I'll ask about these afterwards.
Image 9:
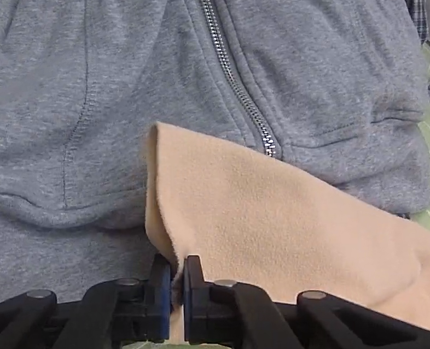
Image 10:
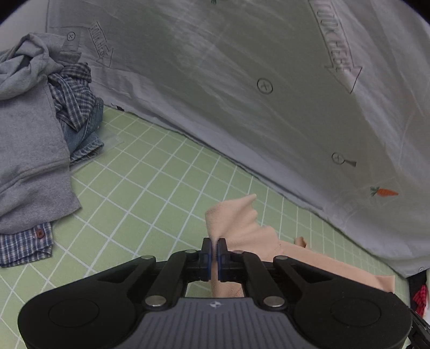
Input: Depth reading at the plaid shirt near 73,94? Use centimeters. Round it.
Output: I'd estimate 23 centimetres.
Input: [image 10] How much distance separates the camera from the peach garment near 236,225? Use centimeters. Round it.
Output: 17 centimetres, roughly.
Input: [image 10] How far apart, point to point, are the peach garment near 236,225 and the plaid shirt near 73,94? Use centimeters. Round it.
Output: approx 32 centimetres
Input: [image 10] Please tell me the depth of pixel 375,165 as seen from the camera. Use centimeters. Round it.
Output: That's 28 centimetres.
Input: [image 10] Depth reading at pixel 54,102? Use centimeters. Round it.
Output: I'd say 22 centimetres.
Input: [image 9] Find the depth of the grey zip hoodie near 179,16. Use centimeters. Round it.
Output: Around 22 centimetres.
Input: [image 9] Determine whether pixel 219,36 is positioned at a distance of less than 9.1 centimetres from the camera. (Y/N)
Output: N
